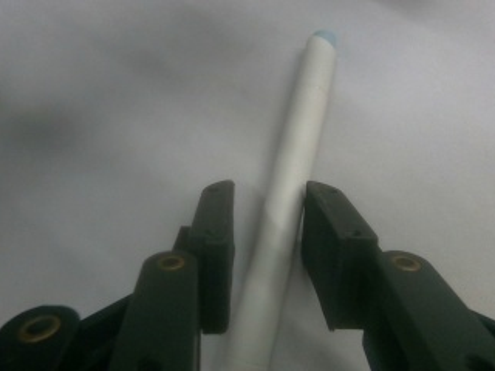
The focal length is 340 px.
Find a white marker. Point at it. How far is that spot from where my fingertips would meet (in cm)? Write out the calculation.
Where the fingertips would meet: pixel (265, 211), depth: about 11.2 cm
White marker: pixel (299, 163), depth: about 9.7 cm
Forward = object depth - fingertip depth = 9.7 - 11.2 = -1.5 cm
Right of the fingertips: about 0.9 cm
Down from the fingertips: about -1.5 cm
Total distance = sqrt(forward^2 + right^2 + down^2) = sqrt((-1.5)^2 + 0.9^2 + (-1.5)^2) = 2.3 cm
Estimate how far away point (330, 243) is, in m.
0.07
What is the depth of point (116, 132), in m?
0.12
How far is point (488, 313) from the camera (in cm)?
10.2
